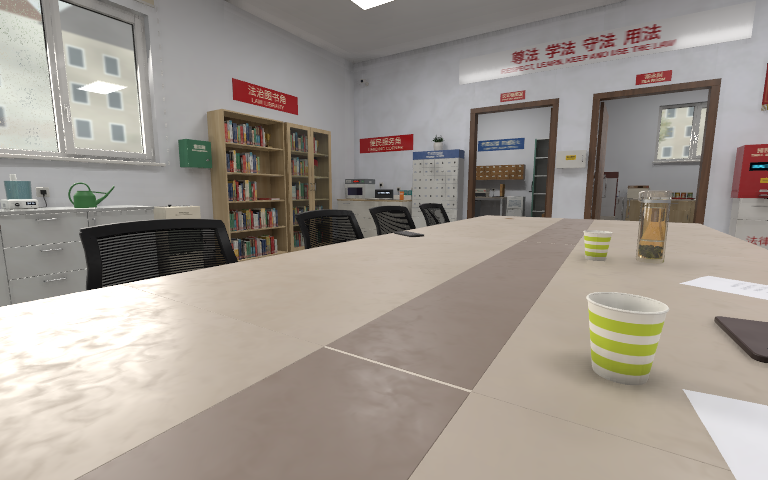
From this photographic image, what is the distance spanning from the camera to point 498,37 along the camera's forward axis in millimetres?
5092

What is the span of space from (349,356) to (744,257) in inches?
52.09

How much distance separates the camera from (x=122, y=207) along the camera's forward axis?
3.105 metres

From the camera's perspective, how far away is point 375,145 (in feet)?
20.927

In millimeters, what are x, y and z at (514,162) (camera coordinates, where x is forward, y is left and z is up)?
(8579, -3110, 1847)

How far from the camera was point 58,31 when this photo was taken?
10.253ft

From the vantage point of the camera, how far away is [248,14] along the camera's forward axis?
4.597 metres

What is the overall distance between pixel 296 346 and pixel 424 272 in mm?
476

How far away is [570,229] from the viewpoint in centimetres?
188.6

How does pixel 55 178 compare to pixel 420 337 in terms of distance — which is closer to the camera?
pixel 420 337

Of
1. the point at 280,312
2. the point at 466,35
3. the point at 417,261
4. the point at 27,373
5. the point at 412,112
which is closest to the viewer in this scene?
the point at 27,373

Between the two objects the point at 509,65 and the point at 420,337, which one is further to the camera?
the point at 509,65

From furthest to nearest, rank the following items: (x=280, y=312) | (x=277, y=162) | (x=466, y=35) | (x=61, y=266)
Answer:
(x=466, y=35), (x=277, y=162), (x=61, y=266), (x=280, y=312)

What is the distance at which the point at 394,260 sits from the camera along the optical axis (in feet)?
3.407

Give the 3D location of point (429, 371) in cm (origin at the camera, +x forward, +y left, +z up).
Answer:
(40.1, -5.1, -14.7)

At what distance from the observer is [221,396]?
35.2cm

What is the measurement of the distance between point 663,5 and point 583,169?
194.3 cm

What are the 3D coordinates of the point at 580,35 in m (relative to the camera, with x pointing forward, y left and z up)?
(4.568, -2.493, 2.595)

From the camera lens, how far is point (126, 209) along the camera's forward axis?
10.273ft

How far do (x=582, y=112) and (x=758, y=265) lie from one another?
14.229ft

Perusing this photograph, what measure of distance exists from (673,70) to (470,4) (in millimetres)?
2461

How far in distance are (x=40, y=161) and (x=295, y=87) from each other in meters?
3.223

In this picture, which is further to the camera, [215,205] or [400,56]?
[400,56]
